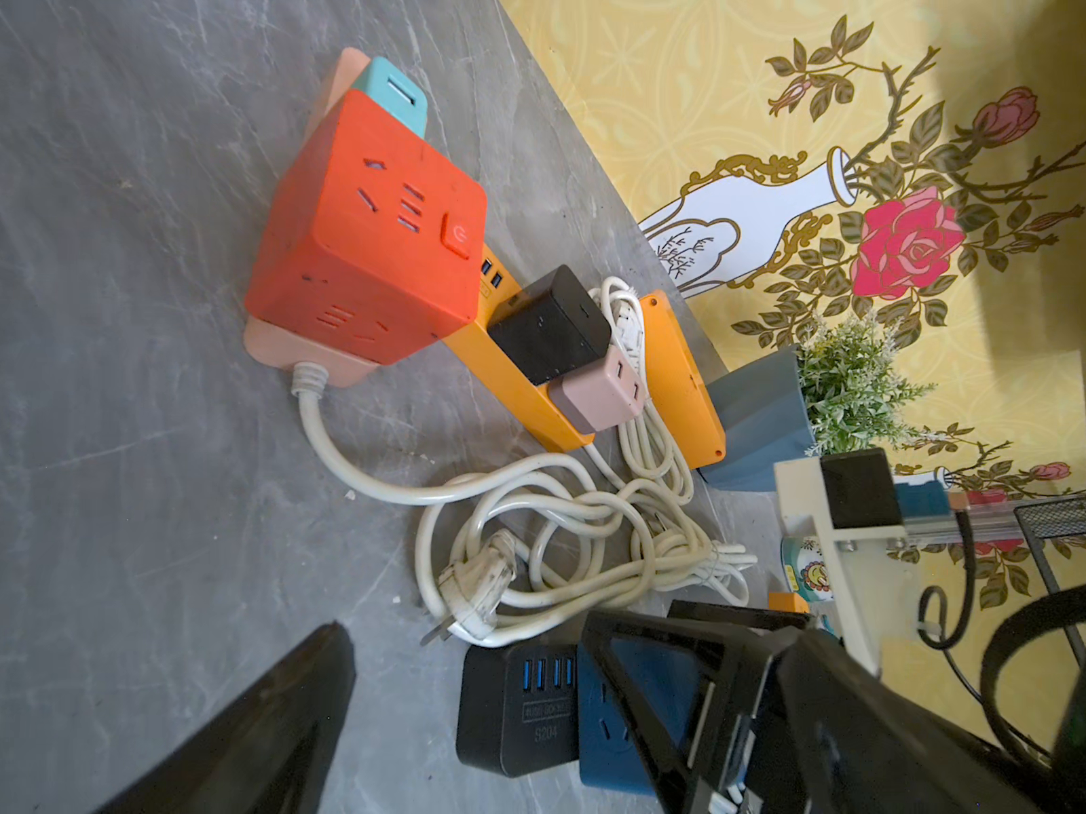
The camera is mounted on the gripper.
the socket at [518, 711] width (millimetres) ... 57
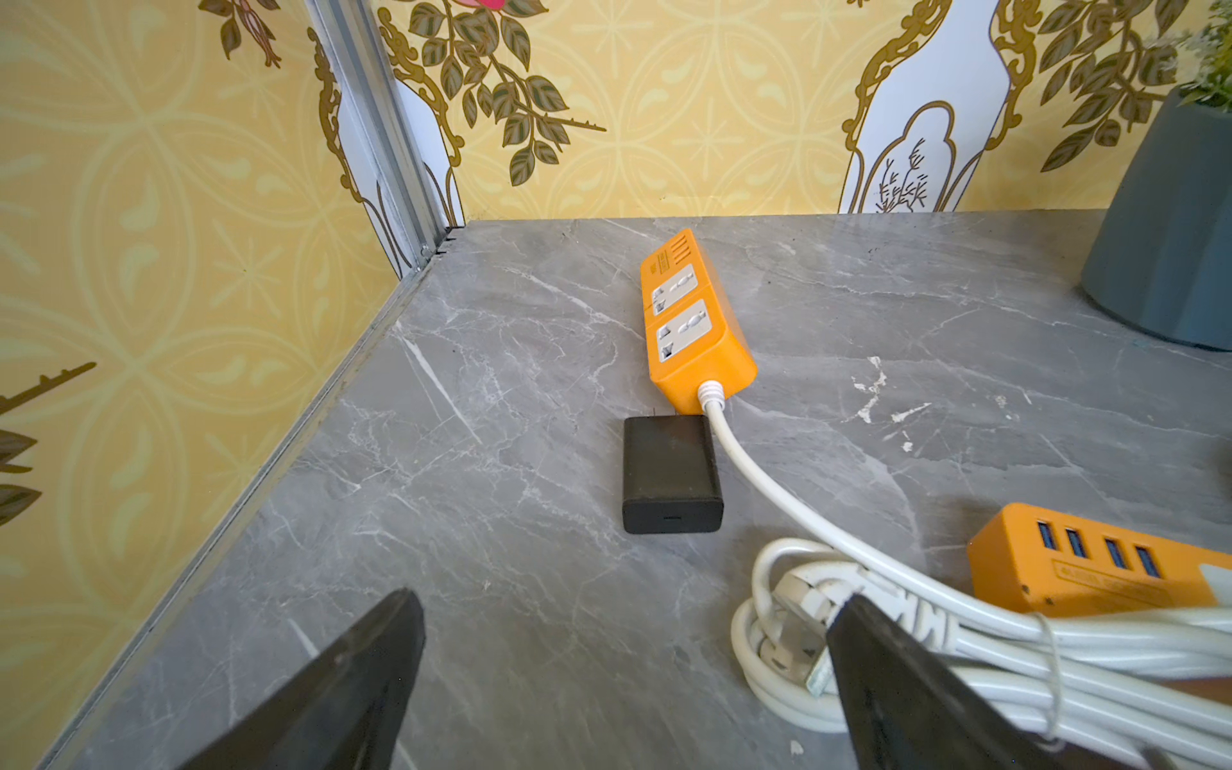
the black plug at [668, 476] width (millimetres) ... 46
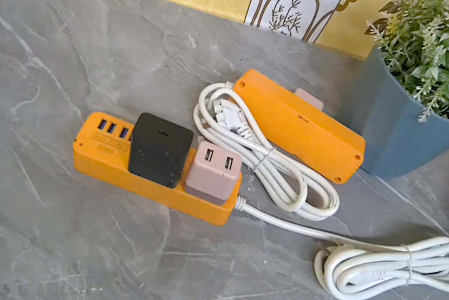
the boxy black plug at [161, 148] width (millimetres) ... 47
